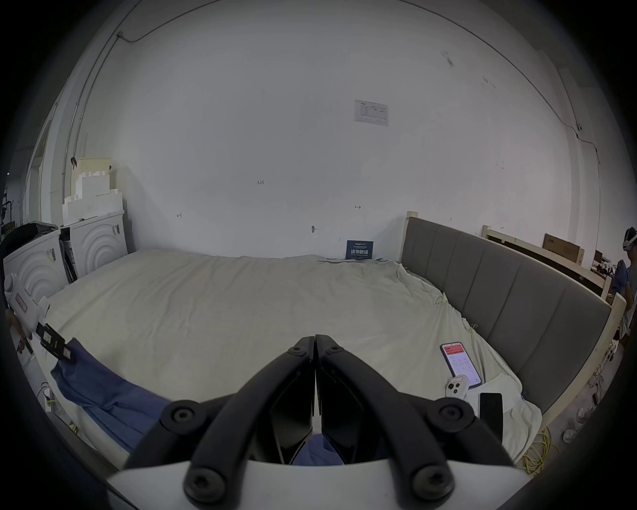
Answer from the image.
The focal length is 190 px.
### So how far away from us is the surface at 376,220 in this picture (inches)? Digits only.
45.6

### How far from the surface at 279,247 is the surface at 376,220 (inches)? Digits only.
25.3

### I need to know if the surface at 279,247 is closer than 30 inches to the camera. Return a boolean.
False

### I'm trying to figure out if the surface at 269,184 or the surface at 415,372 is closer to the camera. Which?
surface at 415,372

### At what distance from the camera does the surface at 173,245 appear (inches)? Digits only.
45.8

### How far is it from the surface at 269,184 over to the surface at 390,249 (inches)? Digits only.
35.0

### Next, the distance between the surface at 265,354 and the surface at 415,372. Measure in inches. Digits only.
14.9

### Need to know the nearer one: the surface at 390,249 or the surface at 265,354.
surface at 265,354

